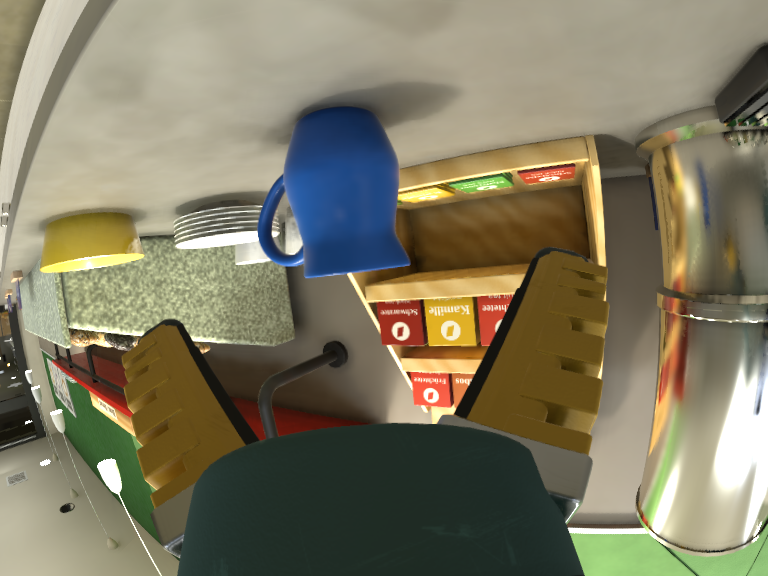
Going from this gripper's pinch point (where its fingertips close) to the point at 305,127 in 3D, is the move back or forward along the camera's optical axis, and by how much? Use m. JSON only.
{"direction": "forward", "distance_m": 0.083}

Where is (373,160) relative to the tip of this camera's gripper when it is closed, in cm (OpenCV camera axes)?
(0.2, -8.3, 8.1)

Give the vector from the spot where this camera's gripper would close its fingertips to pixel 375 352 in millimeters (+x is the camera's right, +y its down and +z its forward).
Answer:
(-10, 129, 673)

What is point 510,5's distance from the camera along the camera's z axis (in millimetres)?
109

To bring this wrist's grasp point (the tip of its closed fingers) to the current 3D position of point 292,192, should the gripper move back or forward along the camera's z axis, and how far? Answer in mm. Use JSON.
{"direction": "forward", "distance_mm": 91}

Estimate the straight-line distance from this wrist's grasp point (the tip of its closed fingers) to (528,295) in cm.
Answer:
5.4

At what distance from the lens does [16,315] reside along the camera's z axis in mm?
3728

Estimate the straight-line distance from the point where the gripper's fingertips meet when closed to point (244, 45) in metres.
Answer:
0.12

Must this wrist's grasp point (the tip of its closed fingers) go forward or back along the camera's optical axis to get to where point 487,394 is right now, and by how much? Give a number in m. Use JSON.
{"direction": "back", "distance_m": 0.051}

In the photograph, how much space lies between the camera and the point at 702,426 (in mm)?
222

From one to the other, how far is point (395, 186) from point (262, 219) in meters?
0.10

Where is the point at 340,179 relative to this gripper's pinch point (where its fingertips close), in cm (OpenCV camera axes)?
(-1.5, -7.0, 7.7)

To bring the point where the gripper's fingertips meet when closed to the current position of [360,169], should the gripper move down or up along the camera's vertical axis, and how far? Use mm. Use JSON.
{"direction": "up", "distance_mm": 76}

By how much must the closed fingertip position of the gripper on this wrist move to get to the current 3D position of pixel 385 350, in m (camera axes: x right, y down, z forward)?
(0.011, 0.122, 0.660)

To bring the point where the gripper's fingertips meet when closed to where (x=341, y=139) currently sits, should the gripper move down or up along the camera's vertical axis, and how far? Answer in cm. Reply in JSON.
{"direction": "up", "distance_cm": 9.4}

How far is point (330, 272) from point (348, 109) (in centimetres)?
9.7

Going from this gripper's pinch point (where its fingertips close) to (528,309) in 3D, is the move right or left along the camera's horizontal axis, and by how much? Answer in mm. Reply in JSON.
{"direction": "right", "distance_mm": 43}

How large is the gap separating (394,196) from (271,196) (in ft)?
0.30

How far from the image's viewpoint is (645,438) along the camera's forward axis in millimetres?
526

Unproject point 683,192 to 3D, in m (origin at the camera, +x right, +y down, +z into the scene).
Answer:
(0.254, -0.081, 0.233)
